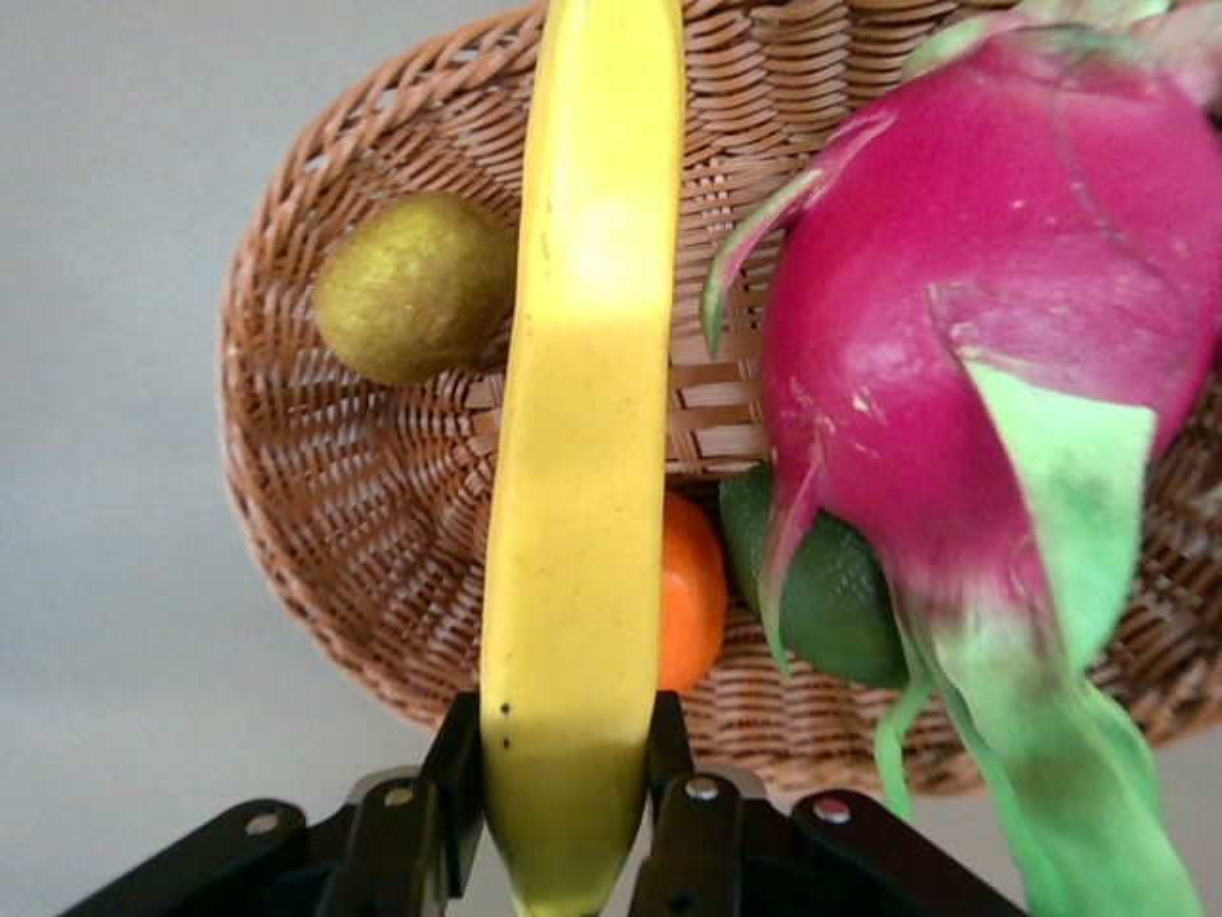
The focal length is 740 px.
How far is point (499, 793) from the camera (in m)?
0.130
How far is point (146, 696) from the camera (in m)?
0.405
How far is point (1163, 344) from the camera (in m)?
0.131
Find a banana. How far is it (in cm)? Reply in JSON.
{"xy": [575, 530], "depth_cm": 13.5}
